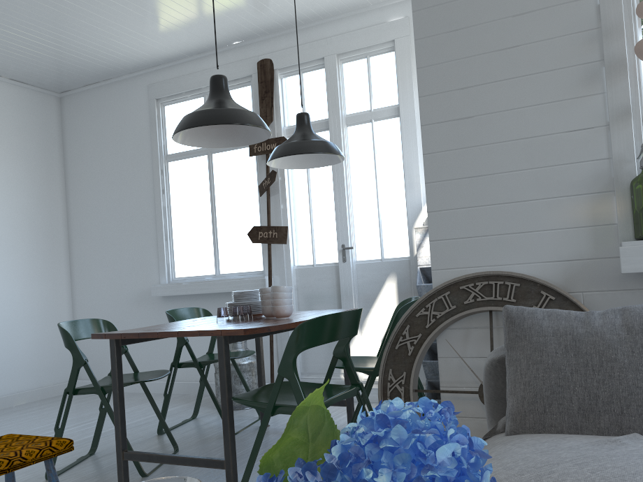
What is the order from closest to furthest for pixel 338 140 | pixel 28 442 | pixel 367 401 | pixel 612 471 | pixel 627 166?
pixel 612 471, pixel 28 442, pixel 627 166, pixel 367 401, pixel 338 140

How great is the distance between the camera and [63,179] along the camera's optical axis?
301 inches

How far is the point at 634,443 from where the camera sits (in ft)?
6.56

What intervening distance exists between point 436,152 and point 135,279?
16.0 ft

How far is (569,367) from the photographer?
7.36 ft

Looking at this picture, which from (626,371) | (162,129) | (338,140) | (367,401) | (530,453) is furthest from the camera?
(162,129)

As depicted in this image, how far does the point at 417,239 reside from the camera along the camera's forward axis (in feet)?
16.3

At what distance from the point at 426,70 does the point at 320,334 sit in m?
1.44

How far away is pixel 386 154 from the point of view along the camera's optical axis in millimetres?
5854

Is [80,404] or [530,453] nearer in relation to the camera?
[530,453]

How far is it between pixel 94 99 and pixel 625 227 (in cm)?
643

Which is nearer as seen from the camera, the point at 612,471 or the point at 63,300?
the point at 612,471

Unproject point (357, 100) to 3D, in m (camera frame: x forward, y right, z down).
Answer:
(6.00, 0.34, -1.34)

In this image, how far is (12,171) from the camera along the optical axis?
276 inches

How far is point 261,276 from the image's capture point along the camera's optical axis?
6176 millimetres

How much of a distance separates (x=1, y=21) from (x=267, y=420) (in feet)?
15.5

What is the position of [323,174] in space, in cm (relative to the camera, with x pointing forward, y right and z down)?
(614, 2, -65)

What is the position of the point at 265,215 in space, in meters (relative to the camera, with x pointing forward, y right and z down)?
(6.34, -0.58, -0.26)

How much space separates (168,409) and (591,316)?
15.0ft

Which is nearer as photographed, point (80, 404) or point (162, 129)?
point (80, 404)

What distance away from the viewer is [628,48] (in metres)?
2.80

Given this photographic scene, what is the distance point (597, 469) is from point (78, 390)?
316 centimetres

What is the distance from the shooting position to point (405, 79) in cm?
571
